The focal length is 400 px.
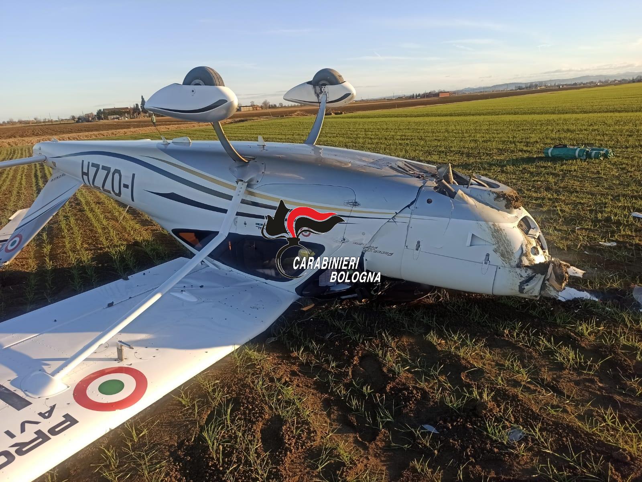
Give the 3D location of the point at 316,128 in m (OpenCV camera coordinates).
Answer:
(-0.08, -1.94, 6.95)

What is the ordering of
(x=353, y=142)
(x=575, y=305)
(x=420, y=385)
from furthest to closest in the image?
(x=353, y=142)
(x=575, y=305)
(x=420, y=385)

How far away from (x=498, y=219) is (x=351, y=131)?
3251 cm

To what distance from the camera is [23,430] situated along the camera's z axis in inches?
128

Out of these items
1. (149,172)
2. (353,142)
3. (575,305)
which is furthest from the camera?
(353,142)

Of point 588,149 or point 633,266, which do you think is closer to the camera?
point 633,266

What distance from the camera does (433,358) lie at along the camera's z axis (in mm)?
4789

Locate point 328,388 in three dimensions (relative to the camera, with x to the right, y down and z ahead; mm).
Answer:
(86, 1616, 4418)

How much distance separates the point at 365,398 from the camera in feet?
13.9

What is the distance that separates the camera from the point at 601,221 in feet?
30.1

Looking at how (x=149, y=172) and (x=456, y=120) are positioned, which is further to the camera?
(x=456, y=120)

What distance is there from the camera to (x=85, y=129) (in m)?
60.2

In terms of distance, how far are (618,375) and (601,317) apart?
129 centimetres

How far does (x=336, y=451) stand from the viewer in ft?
11.7

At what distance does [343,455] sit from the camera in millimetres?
3475

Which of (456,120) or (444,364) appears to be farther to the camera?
(456,120)

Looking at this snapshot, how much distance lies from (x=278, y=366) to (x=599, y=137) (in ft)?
80.2

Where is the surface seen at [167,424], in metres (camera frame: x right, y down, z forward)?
(-1.51, 1.80, 3.98)

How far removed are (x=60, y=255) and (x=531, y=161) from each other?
1680 cm

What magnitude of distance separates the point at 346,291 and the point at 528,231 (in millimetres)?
2352

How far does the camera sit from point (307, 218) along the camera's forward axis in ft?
17.2

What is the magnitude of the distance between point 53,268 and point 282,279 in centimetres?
523

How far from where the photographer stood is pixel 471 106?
208ft
